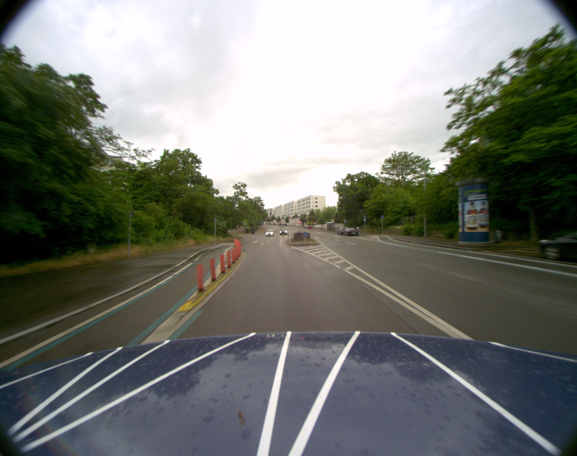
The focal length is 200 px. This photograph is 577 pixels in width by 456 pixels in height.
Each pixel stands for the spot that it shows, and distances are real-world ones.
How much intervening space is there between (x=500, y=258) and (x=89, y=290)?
52.4ft

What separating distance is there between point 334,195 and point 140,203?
45.0 m

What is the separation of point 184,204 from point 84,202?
21.5m

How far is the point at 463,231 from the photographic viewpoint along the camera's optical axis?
41.5 feet

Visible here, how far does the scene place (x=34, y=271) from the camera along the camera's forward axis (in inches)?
308

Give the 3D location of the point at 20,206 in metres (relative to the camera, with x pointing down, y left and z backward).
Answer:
(-0.94, 10.83, -8.16)

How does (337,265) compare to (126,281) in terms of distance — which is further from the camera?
(337,265)

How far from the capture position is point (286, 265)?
30.6 feet

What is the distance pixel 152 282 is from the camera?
6639 mm

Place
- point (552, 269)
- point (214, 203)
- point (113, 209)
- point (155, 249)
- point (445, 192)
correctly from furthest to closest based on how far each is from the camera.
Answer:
1. point (214, 203)
2. point (445, 192)
3. point (155, 249)
4. point (113, 209)
5. point (552, 269)

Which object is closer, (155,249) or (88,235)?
(88,235)

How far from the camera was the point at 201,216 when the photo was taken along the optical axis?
2899 cm

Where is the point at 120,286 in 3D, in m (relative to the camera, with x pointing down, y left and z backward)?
(1.73, 5.18, -6.19)

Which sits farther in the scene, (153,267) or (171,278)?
(153,267)

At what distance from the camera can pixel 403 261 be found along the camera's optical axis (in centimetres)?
945

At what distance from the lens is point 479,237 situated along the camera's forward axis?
39.5 feet

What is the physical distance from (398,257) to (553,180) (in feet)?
28.4

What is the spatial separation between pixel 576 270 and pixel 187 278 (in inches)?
526

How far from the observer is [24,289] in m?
5.89

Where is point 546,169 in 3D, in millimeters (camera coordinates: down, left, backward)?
(-3195, -13465, -10608)

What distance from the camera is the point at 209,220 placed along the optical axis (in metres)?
29.8

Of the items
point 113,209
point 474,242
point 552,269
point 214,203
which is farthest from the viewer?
point 214,203

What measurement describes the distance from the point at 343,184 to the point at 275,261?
46681 millimetres
